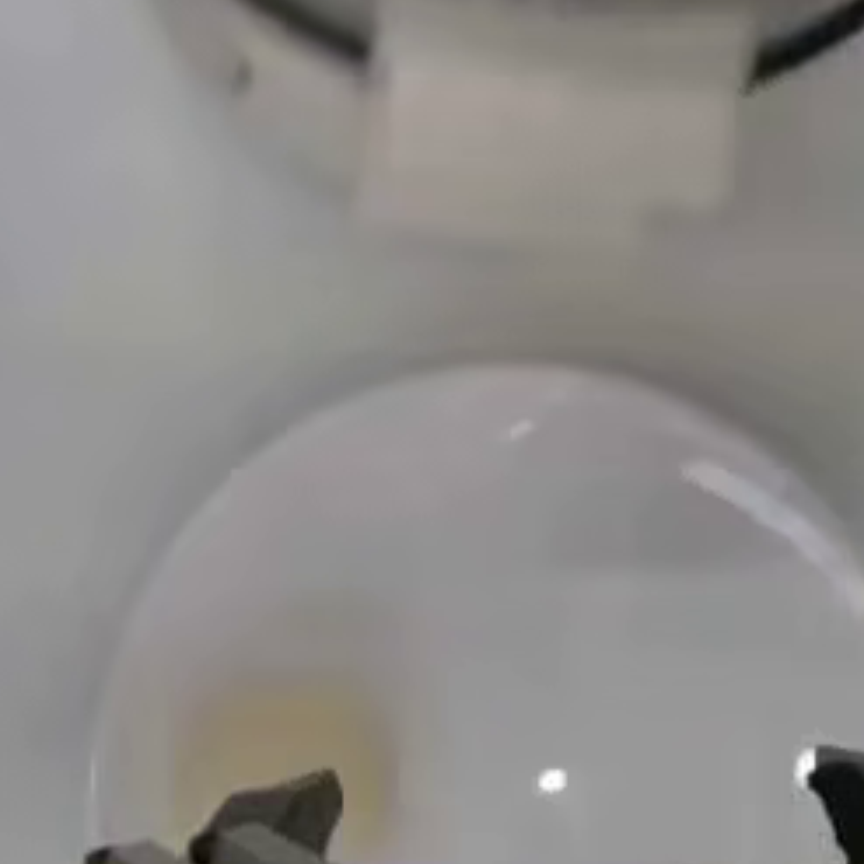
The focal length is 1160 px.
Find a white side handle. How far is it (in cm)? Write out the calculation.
Position in the image: (547, 138)
Opposite edges: (364, 101), (736, 140)
Span in the image = sqrt((736 - 364)^2 + (140 - 101)^2) = 374 px
True span: about 9.2 cm
Distance from the camera = focal length * true span / span in the image = 1160 * 9.2 / 374 = 28.5 cm
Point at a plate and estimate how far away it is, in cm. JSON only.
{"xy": [512, 554], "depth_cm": 46.4}
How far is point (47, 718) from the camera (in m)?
0.43
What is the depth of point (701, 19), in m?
0.27
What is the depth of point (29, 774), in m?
0.43
